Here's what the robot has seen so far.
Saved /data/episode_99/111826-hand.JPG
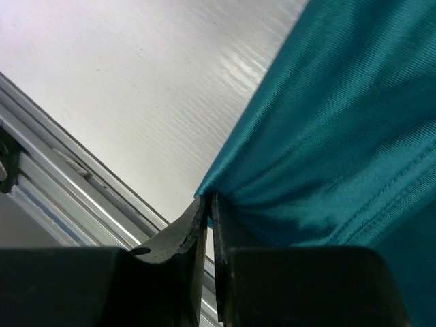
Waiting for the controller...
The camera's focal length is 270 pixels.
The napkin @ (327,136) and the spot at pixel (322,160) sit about 1 cm from each other.
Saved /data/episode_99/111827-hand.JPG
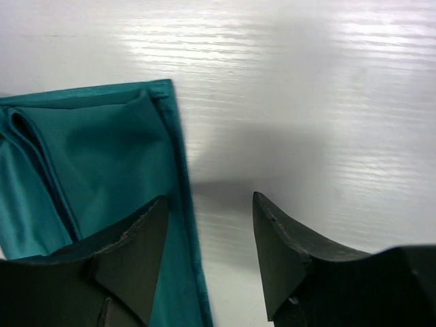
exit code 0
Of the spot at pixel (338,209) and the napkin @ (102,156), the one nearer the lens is the spot at pixel (338,209).
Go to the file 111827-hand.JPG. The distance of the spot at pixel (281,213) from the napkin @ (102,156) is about 11 cm.
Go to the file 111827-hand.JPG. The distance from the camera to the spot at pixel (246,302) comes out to 18 cm.
